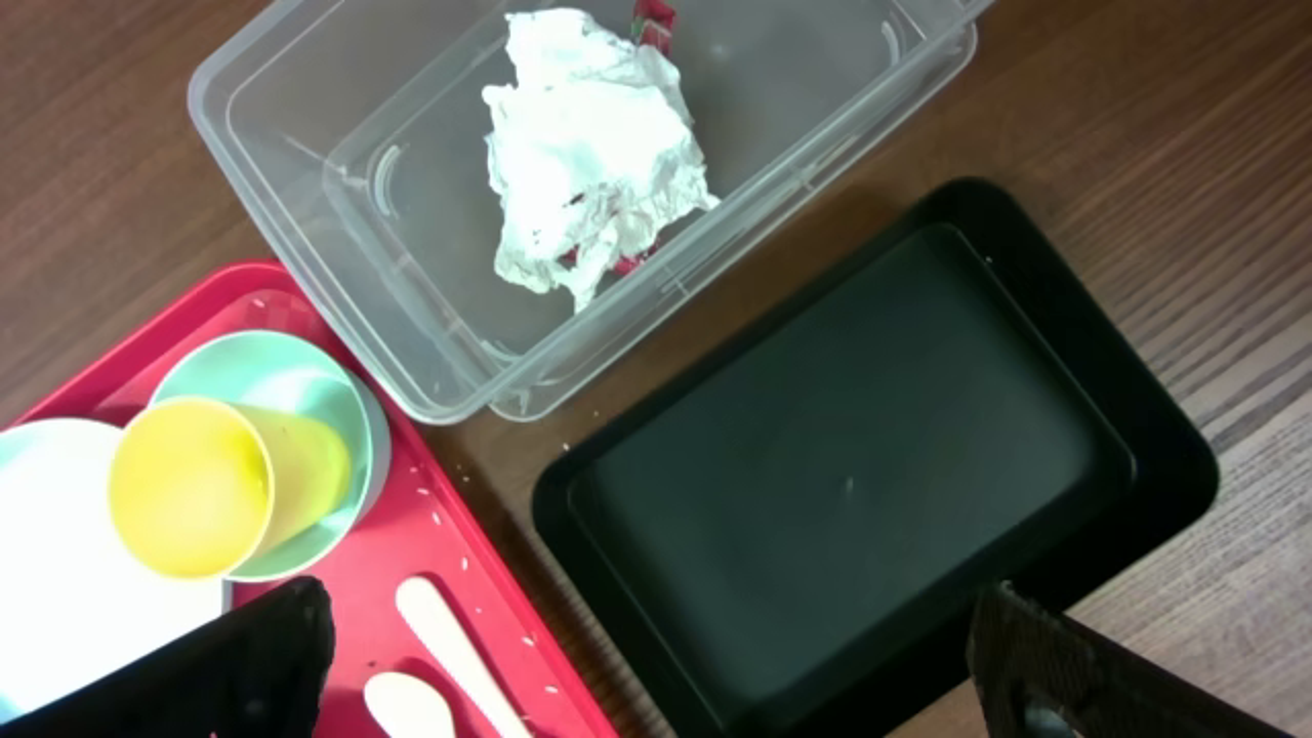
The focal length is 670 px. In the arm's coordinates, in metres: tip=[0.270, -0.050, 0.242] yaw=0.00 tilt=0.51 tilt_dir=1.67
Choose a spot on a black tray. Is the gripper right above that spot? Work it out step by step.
Black tray: at (927, 441)
Where the gripper would land: (681, 473)
Error right in the image ≈ 0.126 m
Error up in the image ≈ 0.017 m
Image right, in the arm's axes = (cos(yaw), sin(yaw)) = (cos(0.00), sin(0.00)) = (1.000, 0.000)
Image up, in the arm's axes = (-sin(yaw), cos(yaw)) = (0.000, 1.000)
Move = error right · image right + error up · image up = 0.126 · (1.000, 0.000) + 0.017 · (0.000, 1.000) = (0.126, 0.017) m
New position = tip + move = (0.270, -0.050) + (0.126, 0.017) = (0.396, -0.033) m
Distance to move = √(0.126² + 0.017²) = 0.127 m
Lined up (within 0.02 m)? 0.127 ≥ 0.02, so no
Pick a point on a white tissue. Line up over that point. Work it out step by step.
White tissue: at (595, 154)
Where the gripper would land: (681, 473)
Error right in the image ≈ -0.040 m
Error up in the image ≈ 0.153 m
Image right, in the arm's axes = (cos(yaw), sin(yaw)) = (cos(0.00), sin(0.00)) = (1.000, 0.000)
Image up, in the arm's axes = (-sin(yaw), cos(yaw)) = (0.000, 1.000)
Move = error right · image right + error up · image up = -0.040 · (1.000, 0.000) + 0.153 · (0.000, 1.000) = (-0.040, 0.153) m
New position = tip + move = (0.270, -0.050) + (-0.040, 0.153) = (0.230, 0.103) m
Distance to move = √((-0.040)² + 0.153²) = 0.158 m
Lined up already (within 0.02 m)? 0.158 ≥ 0.02, so no
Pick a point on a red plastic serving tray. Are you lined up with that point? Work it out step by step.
Red plastic serving tray: at (417, 536)
Where the gripper would land: (681, 473)
Error right in the image ≈ -0.141 m
Error up in the image ≈ -0.035 m
Image right, in the arm's axes = (cos(yaw), sin(yaw)) = (cos(0.00), sin(0.00)) = (1.000, 0.000)
Image up, in the arm's axes = (-sin(yaw), cos(yaw)) = (0.000, 1.000)
Move = error right · image right + error up · image up = -0.141 · (1.000, 0.000) + (-0.035) · (0.000, 1.000) = (-0.141, -0.035) m
New position = tip + move = (0.270, -0.050) + (-0.141, -0.035) = (0.129, -0.085) m
Distance to move = √((-0.141)² + (-0.035)²) = 0.145 m
Lined up (within 0.02 m)? 0.145 ≥ 0.02, so no
